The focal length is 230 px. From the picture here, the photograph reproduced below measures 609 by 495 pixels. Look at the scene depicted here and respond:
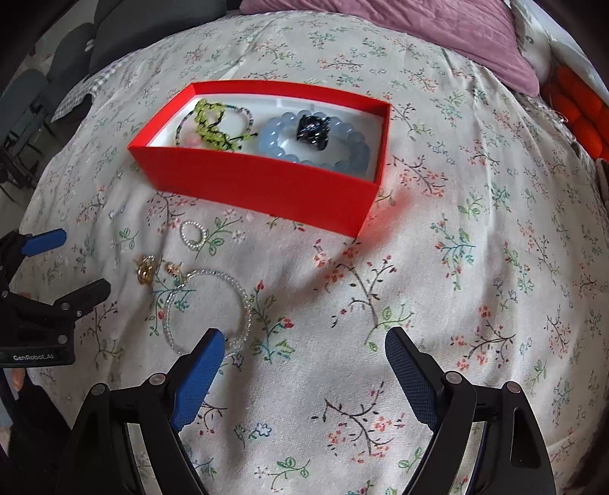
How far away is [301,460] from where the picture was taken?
104 millimetres

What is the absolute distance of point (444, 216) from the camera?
158 mm

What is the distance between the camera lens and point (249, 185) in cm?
13.5

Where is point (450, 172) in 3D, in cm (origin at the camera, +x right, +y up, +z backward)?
(13.5, 9.0, -17.6)

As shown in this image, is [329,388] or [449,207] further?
[449,207]

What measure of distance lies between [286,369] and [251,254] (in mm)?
77

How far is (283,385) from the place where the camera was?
123 millimetres

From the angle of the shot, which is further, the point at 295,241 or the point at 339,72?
the point at 339,72

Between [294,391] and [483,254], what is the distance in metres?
0.175

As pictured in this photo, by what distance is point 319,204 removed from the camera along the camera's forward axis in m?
0.134

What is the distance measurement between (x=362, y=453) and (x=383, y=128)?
0.685 ft

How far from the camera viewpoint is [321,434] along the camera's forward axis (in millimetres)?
111

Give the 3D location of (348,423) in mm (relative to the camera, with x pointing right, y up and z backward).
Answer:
(25, -89, -113)

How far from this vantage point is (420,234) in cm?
15.3

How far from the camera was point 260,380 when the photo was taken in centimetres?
12.5

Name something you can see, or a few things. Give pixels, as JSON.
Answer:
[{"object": "green bead bracelet", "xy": [209, 126]}, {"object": "small pearl ring", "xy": [193, 235]}, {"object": "orange knitted cushion", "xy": [574, 110]}, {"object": "blue bead bracelet", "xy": [317, 141]}, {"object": "pink pillow", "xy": [438, 27]}, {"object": "clear bead bracelet", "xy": [208, 308]}]

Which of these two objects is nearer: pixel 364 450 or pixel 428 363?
pixel 428 363

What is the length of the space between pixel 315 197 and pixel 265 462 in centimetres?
16.0
